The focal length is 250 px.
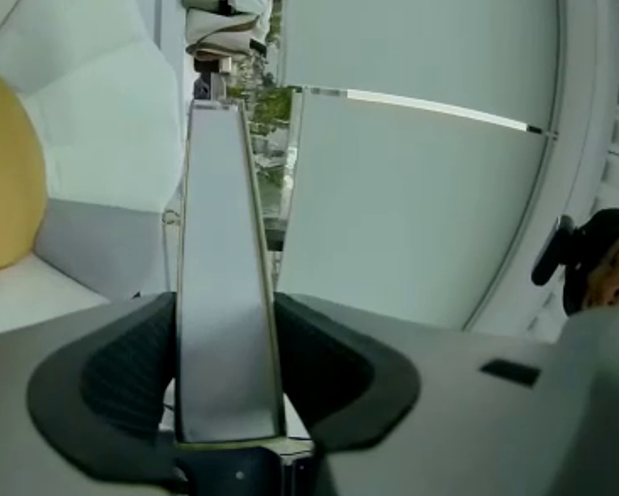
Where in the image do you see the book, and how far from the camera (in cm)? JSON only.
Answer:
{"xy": [226, 233], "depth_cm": 11.3}

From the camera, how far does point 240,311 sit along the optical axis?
0.348ft

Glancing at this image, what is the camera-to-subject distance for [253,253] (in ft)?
0.373

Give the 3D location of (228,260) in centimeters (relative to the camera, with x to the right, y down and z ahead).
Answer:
(-3.5, 0.7, 11.0)

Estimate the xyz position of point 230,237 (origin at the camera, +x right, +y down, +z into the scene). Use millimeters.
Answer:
(-35, -4, 113)

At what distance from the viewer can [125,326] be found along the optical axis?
0.230ft

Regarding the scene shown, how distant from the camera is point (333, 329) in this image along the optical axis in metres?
0.088

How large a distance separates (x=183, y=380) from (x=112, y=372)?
3.0 cm

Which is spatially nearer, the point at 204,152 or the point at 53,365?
the point at 53,365

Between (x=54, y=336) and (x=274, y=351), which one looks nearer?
(x=54, y=336)

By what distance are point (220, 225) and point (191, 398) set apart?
73 millimetres

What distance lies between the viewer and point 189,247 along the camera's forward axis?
0.343 feet

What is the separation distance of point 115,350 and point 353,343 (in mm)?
71

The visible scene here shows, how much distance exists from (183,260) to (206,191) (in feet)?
0.117

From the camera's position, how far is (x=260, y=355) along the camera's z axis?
101 millimetres

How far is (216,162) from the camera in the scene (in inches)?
4.72

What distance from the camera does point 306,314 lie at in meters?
0.099

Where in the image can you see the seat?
(93, 64)
